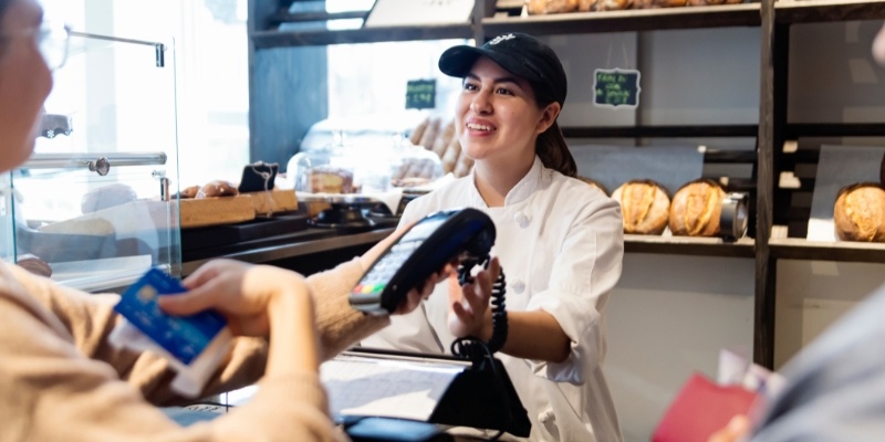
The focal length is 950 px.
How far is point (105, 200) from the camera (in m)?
1.838
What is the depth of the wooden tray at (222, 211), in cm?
258.0
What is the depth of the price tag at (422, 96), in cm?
375.4
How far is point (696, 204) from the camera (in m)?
3.041
